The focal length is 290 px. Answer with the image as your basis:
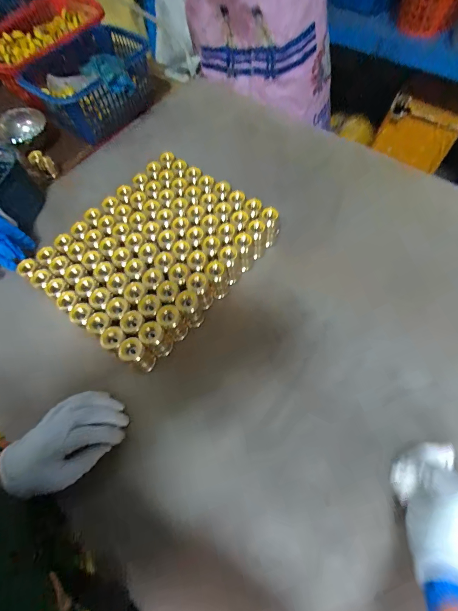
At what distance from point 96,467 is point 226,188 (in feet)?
1.451

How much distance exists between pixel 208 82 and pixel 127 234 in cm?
57.0

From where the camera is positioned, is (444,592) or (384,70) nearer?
(444,592)

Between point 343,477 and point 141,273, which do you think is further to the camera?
point 141,273

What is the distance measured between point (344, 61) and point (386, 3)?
169 mm

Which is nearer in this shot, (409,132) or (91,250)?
(91,250)

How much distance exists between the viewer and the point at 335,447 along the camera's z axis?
1.224 feet

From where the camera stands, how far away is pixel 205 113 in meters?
0.853

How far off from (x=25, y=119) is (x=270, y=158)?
0.543m

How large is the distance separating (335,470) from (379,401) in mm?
109

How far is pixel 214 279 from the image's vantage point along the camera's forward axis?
0.425m

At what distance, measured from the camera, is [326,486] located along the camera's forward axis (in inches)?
13.78

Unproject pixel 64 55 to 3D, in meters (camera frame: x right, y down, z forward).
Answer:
(-0.364, -0.550, 0.650)

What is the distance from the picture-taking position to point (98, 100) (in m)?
0.612

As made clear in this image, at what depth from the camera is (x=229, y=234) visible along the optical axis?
1.499 feet

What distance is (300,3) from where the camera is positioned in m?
0.560

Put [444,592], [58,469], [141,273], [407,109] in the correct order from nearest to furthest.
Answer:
[444,592] → [58,469] → [141,273] → [407,109]

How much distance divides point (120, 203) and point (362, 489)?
54.0 cm

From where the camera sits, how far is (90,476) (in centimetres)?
35.4

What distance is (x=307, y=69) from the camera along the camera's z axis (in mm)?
629

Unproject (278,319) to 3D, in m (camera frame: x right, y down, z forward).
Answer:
(0.078, 0.022, 0.461)

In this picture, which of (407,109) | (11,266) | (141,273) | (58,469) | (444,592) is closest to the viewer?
(444,592)

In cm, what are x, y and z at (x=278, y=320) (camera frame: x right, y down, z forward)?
(7.7, 2.3, 46.1)
